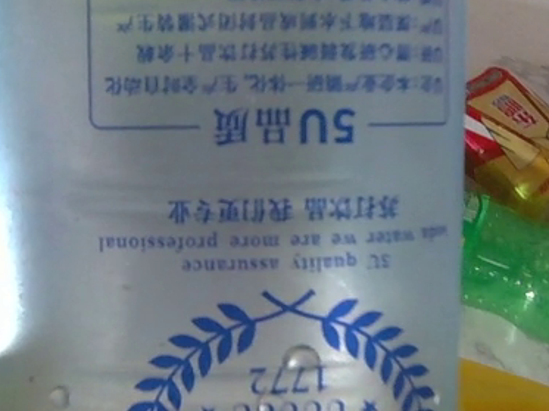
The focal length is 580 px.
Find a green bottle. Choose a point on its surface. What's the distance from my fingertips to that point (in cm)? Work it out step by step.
Where the fingertips would meet: at (213, 368), depth ~ 9.3 cm
Green bottle: at (542, 276), depth ~ 28.7 cm
Forward = object depth - fingertip depth = 28.7 - 9.3 = 19.4 cm
Right of the fingertips ~ 16.5 cm
Down from the fingertips ~ 3.0 cm
Straight-line distance = sqrt(forward**2 + right**2 + down**2) = sqrt(19.4**2 + 16.5**2 + 3.0**2) = 25.6 cm
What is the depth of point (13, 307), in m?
0.051
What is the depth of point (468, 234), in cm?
30.1
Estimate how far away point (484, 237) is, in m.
0.298
